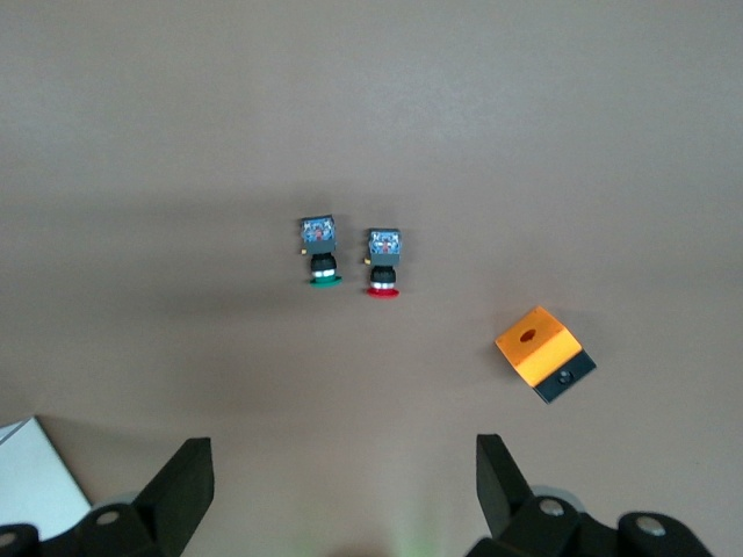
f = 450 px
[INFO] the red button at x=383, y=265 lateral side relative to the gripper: Right
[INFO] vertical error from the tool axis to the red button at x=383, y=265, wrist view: Up by 1.4 inches
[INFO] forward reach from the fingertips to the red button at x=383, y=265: 13.7 inches
